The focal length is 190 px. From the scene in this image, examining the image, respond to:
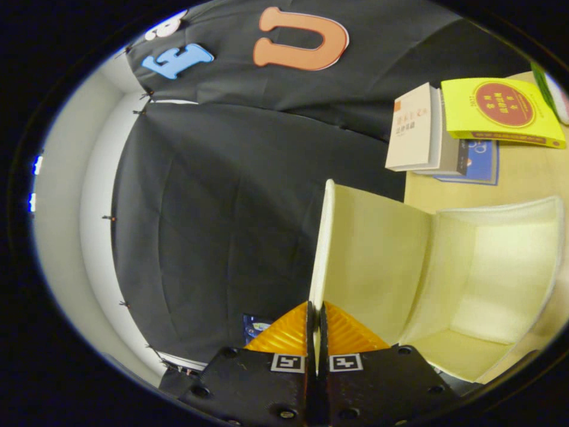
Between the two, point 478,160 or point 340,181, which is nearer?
point 478,160

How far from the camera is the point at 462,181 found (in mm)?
292

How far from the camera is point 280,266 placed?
0.895 meters

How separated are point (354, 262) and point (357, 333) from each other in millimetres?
88

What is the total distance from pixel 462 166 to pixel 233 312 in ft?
3.898

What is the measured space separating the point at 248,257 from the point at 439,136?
90.0 centimetres

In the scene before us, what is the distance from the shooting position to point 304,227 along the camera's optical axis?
0.855 meters

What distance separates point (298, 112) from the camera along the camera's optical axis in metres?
0.769

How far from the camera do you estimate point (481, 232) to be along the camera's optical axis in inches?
8.13

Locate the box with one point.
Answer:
(490, 278)

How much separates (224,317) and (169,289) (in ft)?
1.196

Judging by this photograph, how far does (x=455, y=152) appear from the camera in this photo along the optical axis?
260 mm

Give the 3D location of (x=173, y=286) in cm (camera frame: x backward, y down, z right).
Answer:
(-87.4, 44.6, -64.9)

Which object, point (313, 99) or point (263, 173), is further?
point (263, 173)

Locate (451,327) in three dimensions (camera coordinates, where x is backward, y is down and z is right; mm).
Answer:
(-194, 254, 300)

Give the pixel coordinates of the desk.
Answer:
(538, 176)

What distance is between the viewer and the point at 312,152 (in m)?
0.802

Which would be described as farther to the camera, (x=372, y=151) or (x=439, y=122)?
(x=372, y=151)

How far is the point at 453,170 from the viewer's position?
272 millimetres
